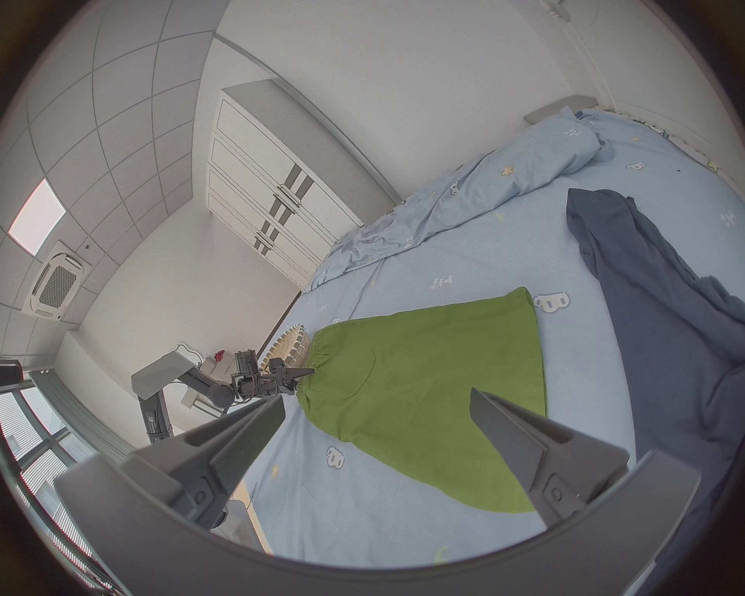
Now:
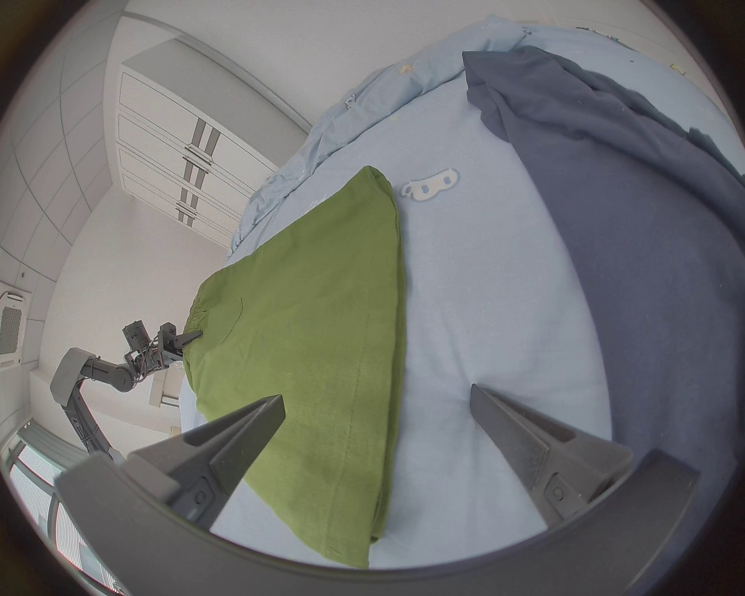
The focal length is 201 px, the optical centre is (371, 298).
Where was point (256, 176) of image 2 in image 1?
[340, 227]
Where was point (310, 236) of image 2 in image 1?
[465, 319]
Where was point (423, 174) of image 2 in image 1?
[545, 291]
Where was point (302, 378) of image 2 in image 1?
hidden
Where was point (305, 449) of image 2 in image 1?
[499, 455]
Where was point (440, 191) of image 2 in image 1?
[559, 308]
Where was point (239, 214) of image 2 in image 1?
[315, 255]
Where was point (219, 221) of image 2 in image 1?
[293, 257]
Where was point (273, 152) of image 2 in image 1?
[359, 207]
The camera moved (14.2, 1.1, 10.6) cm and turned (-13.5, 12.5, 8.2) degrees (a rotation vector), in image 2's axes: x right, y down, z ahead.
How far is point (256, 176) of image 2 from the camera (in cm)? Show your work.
In image 1: (340, 227)
Lens distortion: too large to triangulate
Depth by eye ≈ 113.2 cm
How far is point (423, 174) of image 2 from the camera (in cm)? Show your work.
In image 1: (545, 291)
Lens distortion: too large to triangulate
Depth by eye ≈ 16.5 cm
